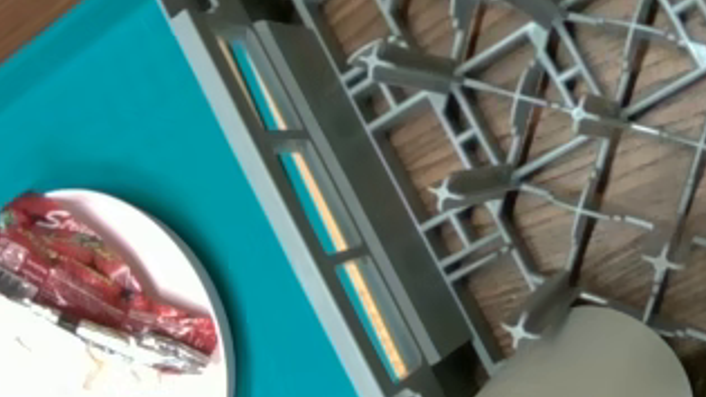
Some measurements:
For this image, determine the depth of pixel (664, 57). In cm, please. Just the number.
28.5
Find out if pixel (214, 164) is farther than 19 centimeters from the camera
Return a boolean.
True
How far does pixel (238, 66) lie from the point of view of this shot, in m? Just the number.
0.308
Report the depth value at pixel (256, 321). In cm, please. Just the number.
39.4
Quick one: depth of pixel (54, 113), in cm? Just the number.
44.8
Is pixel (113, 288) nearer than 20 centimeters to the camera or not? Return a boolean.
False
